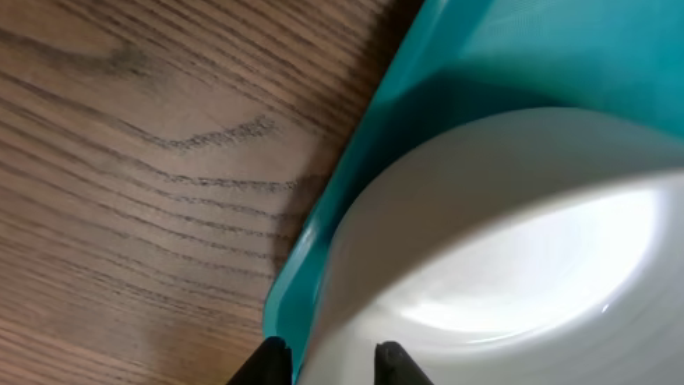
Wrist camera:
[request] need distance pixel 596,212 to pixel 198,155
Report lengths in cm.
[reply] My estimate is 11.2 centimetres.
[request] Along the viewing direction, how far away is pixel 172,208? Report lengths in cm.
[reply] Looks like 13.9 centimetres.
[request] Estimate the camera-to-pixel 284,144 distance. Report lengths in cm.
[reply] The camera is 12.8 centimetres from pixel 284,144.
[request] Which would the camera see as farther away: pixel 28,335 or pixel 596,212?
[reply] That's pixel 28,335.
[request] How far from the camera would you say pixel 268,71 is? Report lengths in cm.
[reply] The depth is 11.8 centimetres.
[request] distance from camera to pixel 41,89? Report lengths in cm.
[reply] 12.0 centimetres, roughly.
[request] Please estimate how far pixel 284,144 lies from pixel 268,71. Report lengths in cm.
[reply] Roughly 2.1 centimetres in a straight line.
